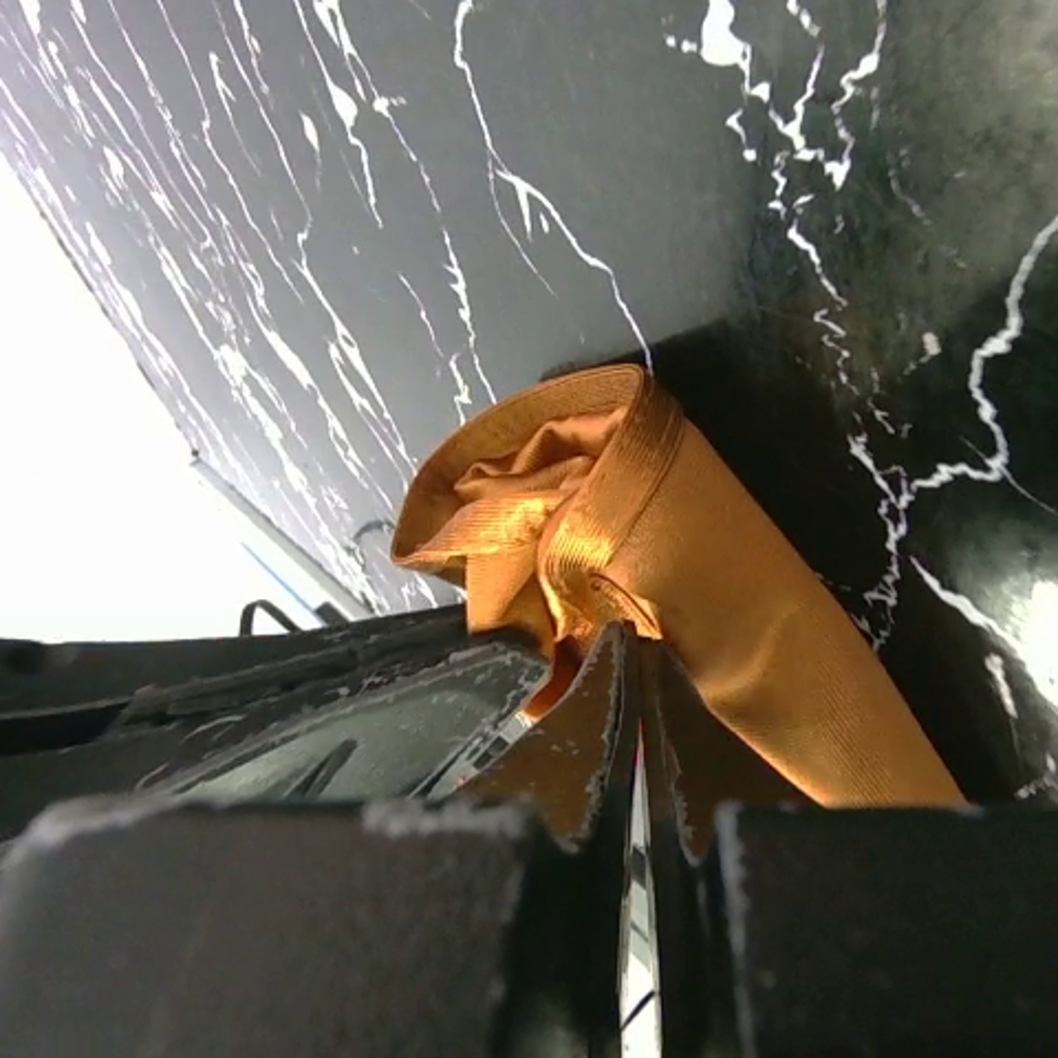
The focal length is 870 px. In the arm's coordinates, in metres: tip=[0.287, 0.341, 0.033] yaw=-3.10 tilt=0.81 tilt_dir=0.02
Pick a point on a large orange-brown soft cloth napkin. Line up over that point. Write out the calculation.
Large orange-brown soft cloth napkin: at (583, 512)
Where the gripper would land: (726, 579)
Offset right in the picture ≈ -0.007 m
Offset up in the picture ≈ 0.032 m
Picture right, in the arm's axes = (cos(yaw), sin(yaw)) = (cos(-3.10), sin(-3.10)) = (-0.999, -0.042)
Picture up, in the arm's axes = (-sin(yaw), cos(yaw)) = (0.042, -0.999)
Move = offset right * picture right + offset up * picture up = -0.007 * (-0.999, -0.042) + 0.032 * (0.042, -0.999) = (0.008, -0.032) m
Goal = tip + move = (0.287, 0.341) + (0.008, -0.032) = (0.295, 0.309) m
Distance to move = sqrt(0.008^2 + (-0.032)^2) = 0.033 m
Lined up before the move (within 0.02 m)? 0.033 >= 0.02, so no
